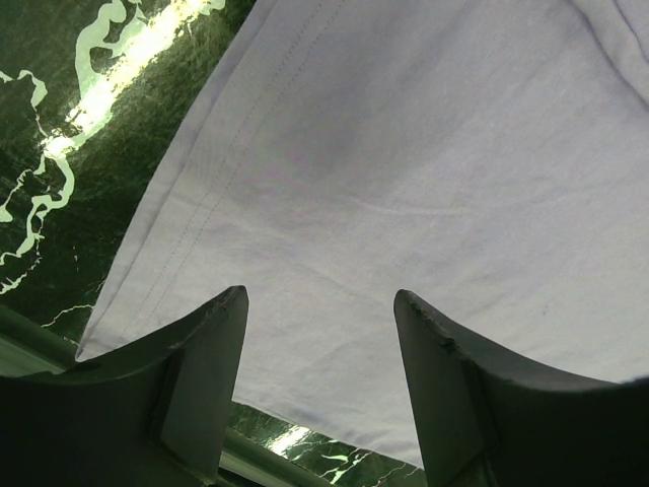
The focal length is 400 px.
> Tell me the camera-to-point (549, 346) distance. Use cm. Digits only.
26.5
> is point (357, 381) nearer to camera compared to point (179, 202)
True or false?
false
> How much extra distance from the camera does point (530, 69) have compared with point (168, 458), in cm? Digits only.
8.4
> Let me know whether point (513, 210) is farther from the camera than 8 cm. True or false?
true
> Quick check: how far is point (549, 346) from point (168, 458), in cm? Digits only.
26.1
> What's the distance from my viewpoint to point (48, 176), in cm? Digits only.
16.5
